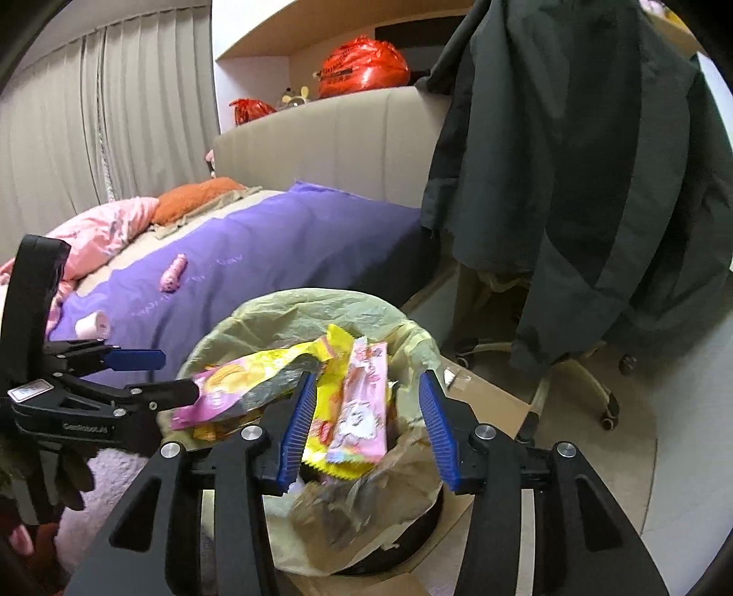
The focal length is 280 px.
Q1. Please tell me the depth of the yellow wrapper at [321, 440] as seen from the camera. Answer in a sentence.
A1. That's 16.9 centimeters.

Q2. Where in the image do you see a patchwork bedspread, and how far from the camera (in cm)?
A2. I don't see any patchwork bedspread in this image.

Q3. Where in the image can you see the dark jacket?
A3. [573, 184]

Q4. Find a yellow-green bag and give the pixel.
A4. [280, 312]

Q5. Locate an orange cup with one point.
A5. I can't see the orange cup here.

